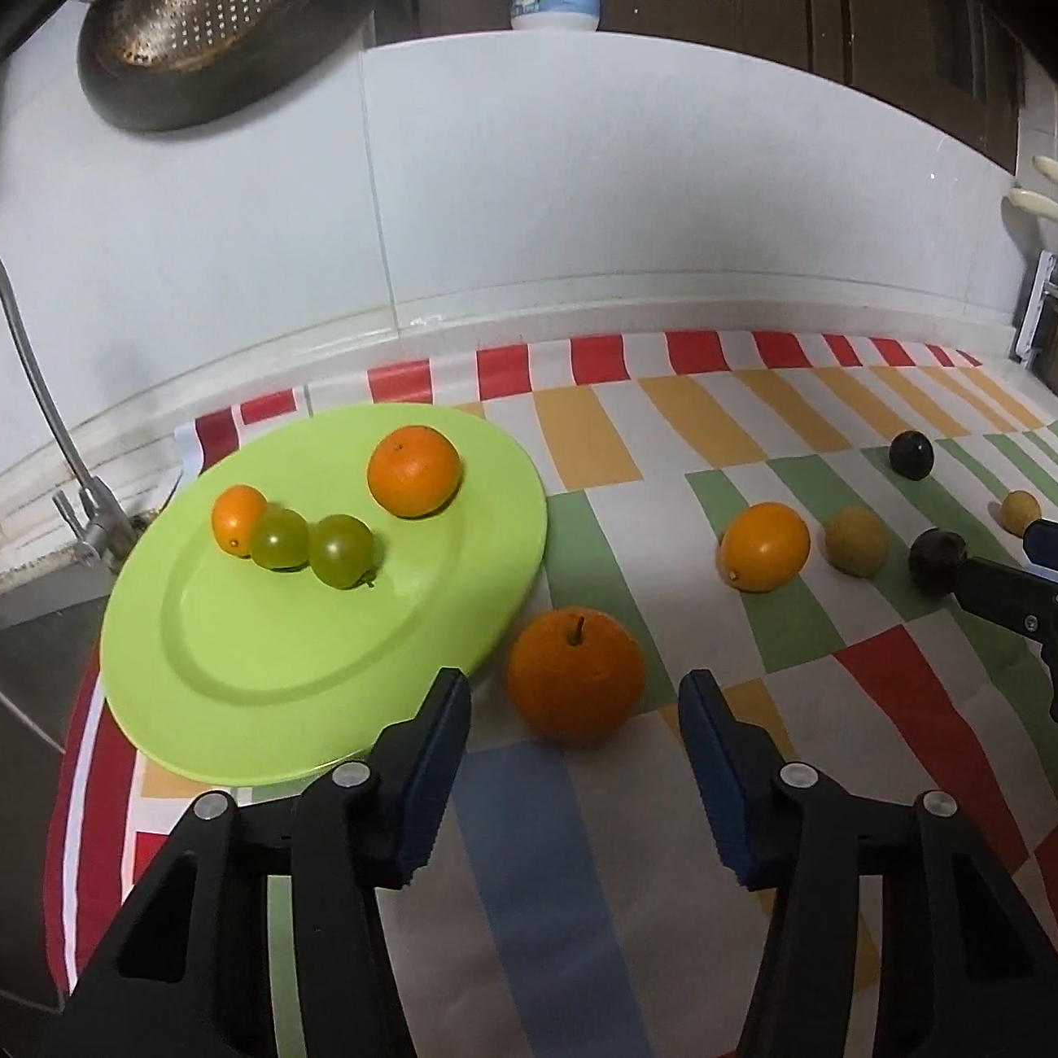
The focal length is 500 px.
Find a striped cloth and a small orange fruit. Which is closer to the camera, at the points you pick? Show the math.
Striped cloth: pixel (577, 916), depth ≈ 10.6 cm
Small orange fruit: pixel (577, 674), depth ≈ 12.8 cm
Compare the depths: 10.6 < 12.8
Answer: striped cloth
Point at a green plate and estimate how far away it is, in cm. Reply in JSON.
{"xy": [238, 674], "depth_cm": 15.6}
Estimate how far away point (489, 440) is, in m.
0.231
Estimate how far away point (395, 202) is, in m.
0.238
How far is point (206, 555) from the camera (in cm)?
20.1
